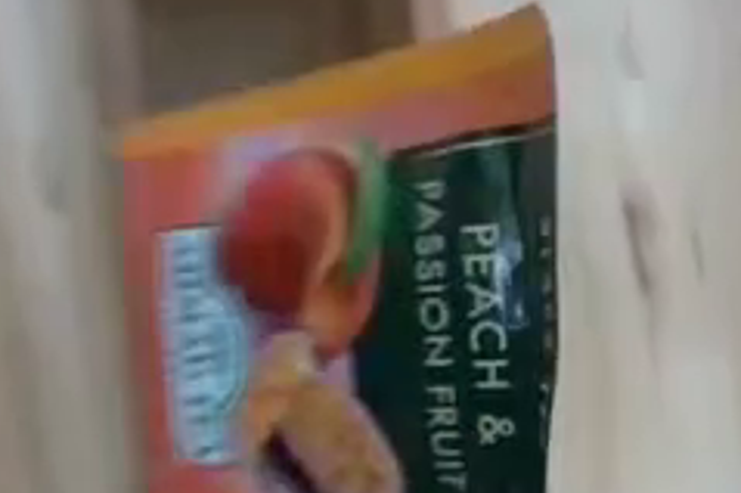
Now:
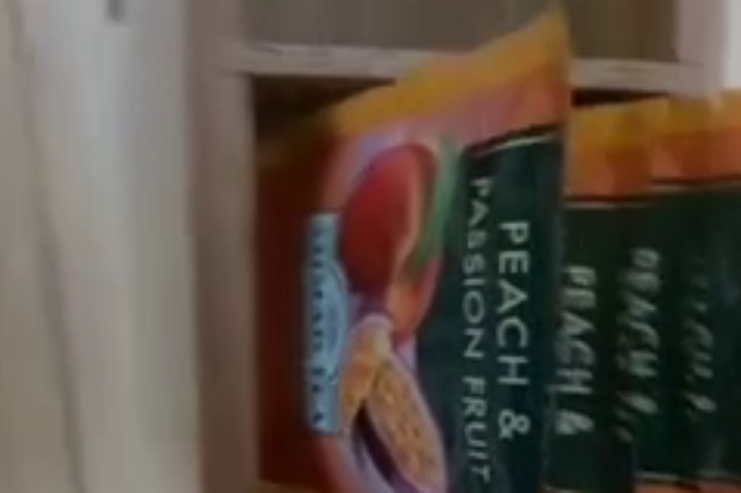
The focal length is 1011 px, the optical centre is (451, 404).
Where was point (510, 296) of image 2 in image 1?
moved
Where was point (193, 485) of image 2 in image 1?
out of view
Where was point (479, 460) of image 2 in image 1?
moved
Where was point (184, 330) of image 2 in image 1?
[123, 420]
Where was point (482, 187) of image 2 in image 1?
moved
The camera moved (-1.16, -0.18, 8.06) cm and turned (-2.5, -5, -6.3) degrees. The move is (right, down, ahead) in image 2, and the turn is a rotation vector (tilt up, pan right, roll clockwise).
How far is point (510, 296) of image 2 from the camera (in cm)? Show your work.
Same point in image 1: it moved, so can't triangulate
Depth by eye ≈ 11.8 cm
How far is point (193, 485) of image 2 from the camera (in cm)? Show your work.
Same point in image 1: out of view, so can't triangulate
Depth by eye ≈ 19.0 cm
